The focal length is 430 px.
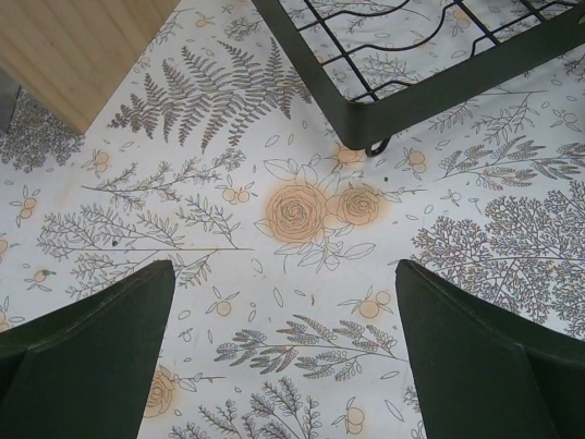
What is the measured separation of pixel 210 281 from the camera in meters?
0.274

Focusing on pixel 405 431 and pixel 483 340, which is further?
pixel 405 431

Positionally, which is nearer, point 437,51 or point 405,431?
point 405,431

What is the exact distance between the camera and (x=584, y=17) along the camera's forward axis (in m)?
0.245

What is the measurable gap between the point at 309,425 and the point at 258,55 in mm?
264

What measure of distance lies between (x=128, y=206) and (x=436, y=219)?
209mm

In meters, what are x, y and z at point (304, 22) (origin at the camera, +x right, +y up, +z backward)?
(0.009, 0.156, -0.336)

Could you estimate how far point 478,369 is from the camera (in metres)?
0.085

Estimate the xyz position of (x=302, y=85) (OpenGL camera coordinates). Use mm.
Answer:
(7, 100, -318)

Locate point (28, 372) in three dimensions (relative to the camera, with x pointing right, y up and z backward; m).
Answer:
(-0.042, -0.024, -0.067)

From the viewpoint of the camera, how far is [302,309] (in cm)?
26.2

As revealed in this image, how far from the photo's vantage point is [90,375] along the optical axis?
0.289 feet

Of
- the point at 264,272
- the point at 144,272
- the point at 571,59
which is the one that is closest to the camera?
the point at 144,272

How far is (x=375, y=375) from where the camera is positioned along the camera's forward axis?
0.245m

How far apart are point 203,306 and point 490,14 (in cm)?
29.7

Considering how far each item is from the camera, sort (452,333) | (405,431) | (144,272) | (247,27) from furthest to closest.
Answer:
(247,27) → (405,431) → (144,272) → (452,333)

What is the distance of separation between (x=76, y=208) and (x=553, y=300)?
1.036 ft

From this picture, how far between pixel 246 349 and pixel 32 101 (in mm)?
268

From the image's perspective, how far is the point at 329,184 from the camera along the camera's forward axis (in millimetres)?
288

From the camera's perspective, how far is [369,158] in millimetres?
292

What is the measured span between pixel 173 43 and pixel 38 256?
19.6cm

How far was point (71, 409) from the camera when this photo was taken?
0.080 metres

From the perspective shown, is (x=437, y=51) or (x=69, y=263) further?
(x=437, y=51)
